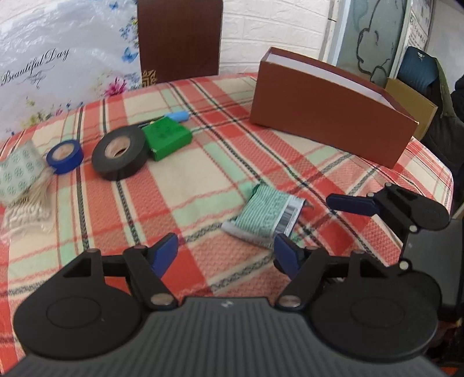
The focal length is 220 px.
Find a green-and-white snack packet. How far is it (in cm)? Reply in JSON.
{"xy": [265, 216], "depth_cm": 18.6}
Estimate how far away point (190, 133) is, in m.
0.28
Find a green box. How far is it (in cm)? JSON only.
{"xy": [168, 139], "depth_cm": 26.6}
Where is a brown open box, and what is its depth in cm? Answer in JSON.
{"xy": [331, 107], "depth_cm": 27.8}
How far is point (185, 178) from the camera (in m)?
0.24
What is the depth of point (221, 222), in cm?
20.7
